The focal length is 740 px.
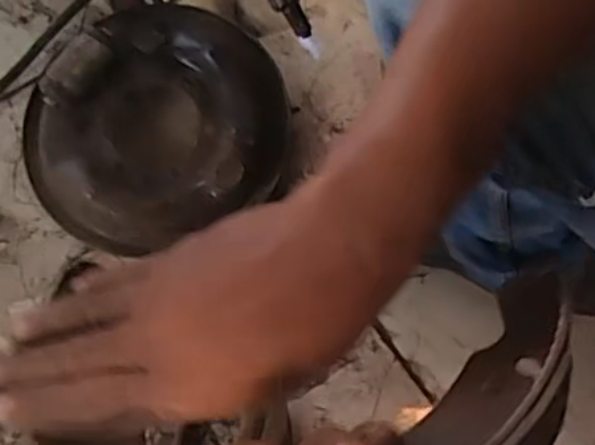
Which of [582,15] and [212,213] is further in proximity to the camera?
[212,213]

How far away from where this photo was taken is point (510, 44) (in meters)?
0.271

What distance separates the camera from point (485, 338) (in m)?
0.706

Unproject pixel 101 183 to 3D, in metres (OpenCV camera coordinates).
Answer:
(-0.196, -0.039, 0.749)

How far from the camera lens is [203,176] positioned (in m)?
0.756

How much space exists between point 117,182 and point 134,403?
498mm

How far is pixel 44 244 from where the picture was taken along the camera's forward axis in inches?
30.27

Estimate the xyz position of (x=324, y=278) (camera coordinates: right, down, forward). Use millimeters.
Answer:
(10, 21, 276)

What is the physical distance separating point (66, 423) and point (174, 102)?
564 mm

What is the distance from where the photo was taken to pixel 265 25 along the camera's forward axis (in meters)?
0.824

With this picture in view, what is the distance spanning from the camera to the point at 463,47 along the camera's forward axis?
0.272 meters

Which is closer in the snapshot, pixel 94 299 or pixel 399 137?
pixel 399 137

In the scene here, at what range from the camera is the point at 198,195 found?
0.776 metres

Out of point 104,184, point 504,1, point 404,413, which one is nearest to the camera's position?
point 504,1

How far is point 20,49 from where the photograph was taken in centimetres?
86.3

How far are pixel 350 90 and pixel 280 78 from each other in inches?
3.08

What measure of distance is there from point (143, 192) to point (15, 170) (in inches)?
6.14

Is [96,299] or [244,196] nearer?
[96,299]

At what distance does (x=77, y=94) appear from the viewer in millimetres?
757

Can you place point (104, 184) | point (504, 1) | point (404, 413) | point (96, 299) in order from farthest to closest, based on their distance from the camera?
point (104, 184)
point (404, 413)
point (96, 299)
point (504, 1)

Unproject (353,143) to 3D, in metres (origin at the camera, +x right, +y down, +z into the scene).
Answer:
(0.021, -0.030, 0.283)

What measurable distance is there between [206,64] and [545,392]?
0.587m
